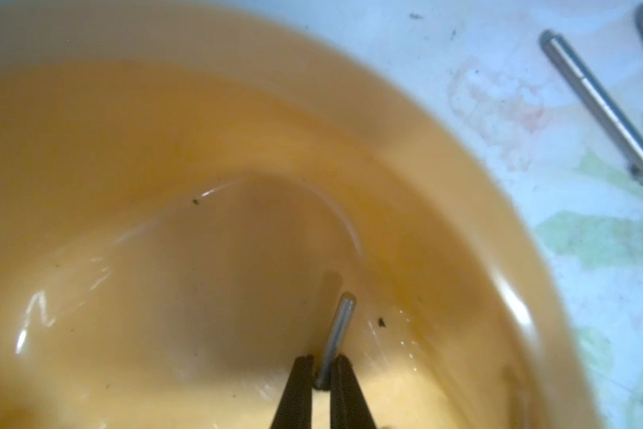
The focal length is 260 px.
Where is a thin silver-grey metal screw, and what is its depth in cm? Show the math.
Pixel: (340, 324)
Edge pixels: (319, 389), (350, 292)
Span in pixels = sqrt((350 - 319)**2 + (389 - 292)**2) = 102 px
True span ~ 3.6 cm
Distance = focal length * true span / span in pixels = 260 * 3.6 / 102 = 9.2 cm
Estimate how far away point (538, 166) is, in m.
0.09
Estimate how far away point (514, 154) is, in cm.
8.6
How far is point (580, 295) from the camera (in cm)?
9.5
